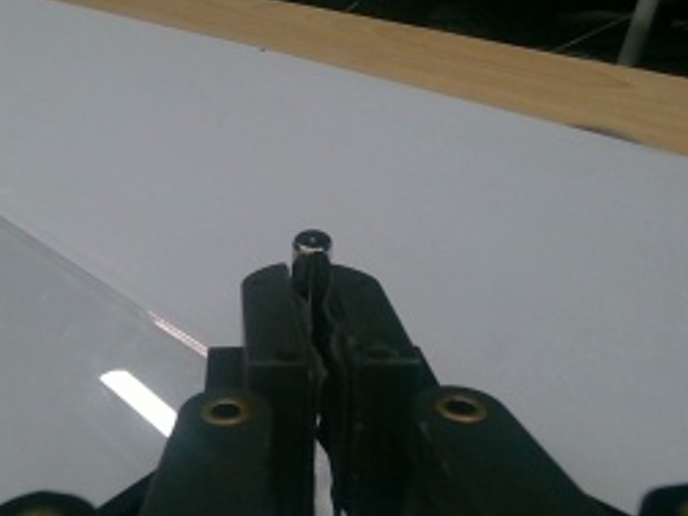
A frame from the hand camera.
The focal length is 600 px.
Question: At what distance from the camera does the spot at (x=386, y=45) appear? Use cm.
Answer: 34.5 centimetres.

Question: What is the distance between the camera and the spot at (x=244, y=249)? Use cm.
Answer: 19.1 centimetres.

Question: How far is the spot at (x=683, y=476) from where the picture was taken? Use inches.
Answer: 5.5 inches.

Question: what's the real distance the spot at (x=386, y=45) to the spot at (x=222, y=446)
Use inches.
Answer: 12.5 inches.

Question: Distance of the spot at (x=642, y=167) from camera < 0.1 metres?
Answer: Nope.

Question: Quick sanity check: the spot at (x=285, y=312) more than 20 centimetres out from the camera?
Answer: Nope.

